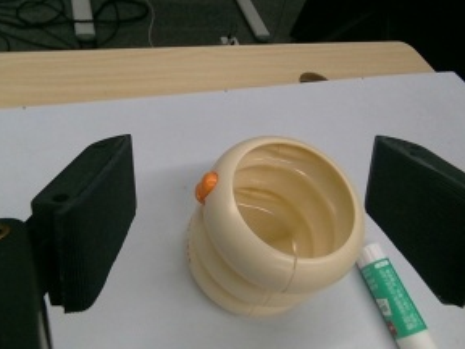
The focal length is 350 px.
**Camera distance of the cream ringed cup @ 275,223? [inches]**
11.2 in

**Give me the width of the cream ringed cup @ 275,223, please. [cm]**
12.1 cm

